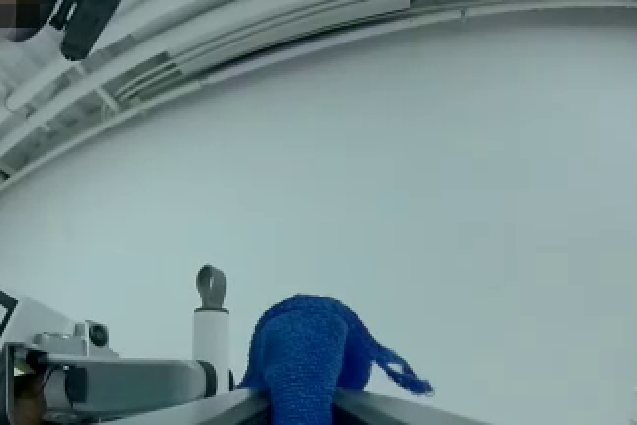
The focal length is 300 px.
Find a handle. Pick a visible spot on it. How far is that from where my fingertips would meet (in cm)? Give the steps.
Where the fingertips would meet: at (292, 385), depth: about 10.7 cm
Handle: at (210, 333), depth: about 16.8 cm
Forward = object depth - fingertip depth = 16.8 - 10.7 = 6.1 cm
Right of the fingertips: about -5.2 cm
Down from the fingertips: about -0.1 cm
Total distance = sqrt(forward^2 + right^2 + down^2) = sqrt(6.1^2 + (-5.2)^2 + (-0.1)^2) = 8.0 cm
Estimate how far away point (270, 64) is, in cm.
132.6
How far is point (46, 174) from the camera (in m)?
1.659
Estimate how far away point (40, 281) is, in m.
1.253
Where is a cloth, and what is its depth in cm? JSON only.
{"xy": [299, 410], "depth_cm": 9.3}
